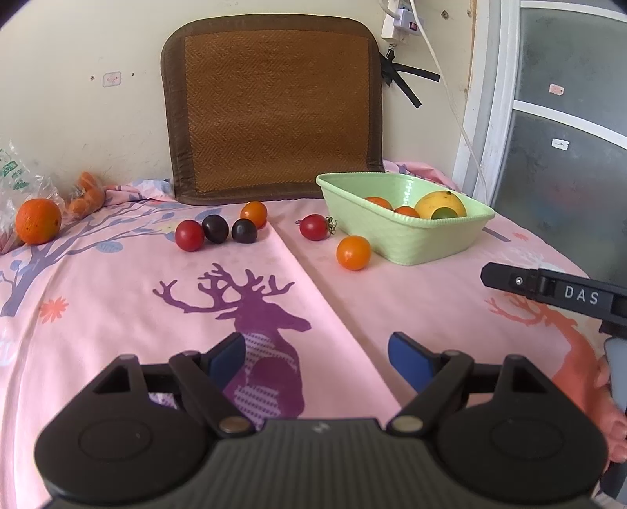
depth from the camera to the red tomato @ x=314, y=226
29.0 cm from the camera.
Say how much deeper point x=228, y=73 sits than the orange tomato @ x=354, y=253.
Roughly 13.0 cm farther from the camera.
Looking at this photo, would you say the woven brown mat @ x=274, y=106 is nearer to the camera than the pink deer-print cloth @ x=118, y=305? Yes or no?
No
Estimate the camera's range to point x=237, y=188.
It's 42.4 cm away.
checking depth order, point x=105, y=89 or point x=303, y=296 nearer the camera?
Point x=303, y=296.
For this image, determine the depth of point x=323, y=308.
The depth is 19.6 cm.
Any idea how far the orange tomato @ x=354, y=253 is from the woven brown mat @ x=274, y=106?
Estimated: 33.4 cm.
